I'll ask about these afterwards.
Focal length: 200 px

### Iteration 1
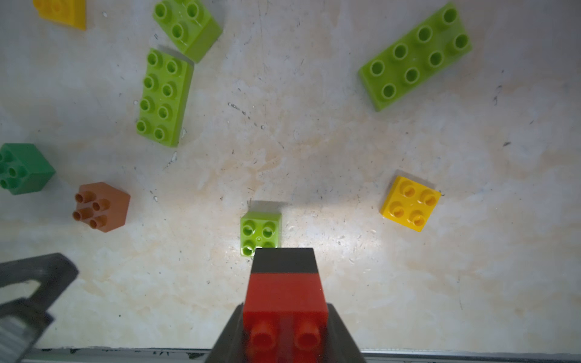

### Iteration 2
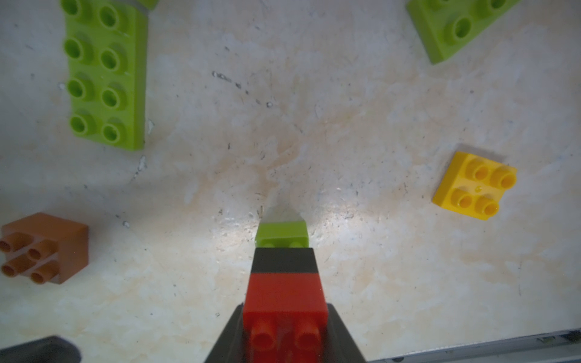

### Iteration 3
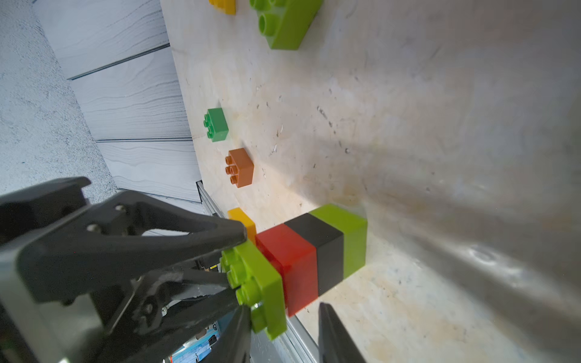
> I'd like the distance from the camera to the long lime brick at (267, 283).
about 3 inches
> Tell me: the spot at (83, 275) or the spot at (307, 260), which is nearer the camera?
the spot at (83, 275)
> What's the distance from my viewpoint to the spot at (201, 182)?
about 25 inches
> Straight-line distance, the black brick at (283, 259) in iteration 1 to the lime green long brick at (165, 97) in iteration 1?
about 6 inches
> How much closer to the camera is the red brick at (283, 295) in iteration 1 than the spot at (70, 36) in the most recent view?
14 inches
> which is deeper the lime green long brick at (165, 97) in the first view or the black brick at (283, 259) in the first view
the lime green long brick
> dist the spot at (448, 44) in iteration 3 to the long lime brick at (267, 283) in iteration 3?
about 4 inches
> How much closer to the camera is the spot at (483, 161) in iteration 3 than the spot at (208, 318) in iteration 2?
4 inches
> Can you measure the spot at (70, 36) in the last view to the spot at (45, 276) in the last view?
about 25 inches
